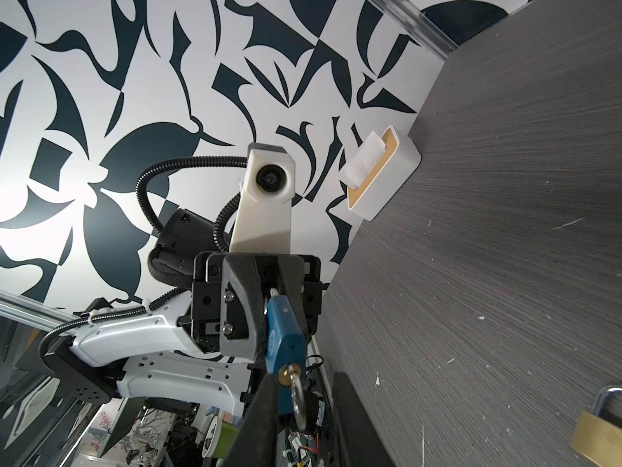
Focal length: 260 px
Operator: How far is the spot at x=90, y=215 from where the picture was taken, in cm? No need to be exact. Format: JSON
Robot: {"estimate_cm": 62}
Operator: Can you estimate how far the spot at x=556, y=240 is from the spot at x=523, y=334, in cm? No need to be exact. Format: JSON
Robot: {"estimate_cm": 9}
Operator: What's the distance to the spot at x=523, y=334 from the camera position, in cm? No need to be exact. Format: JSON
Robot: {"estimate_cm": 25}
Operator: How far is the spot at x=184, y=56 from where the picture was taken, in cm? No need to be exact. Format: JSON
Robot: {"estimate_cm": 59}
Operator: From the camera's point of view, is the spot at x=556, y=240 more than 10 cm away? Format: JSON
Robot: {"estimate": true}
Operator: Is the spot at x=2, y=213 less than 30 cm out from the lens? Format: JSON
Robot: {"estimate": false}
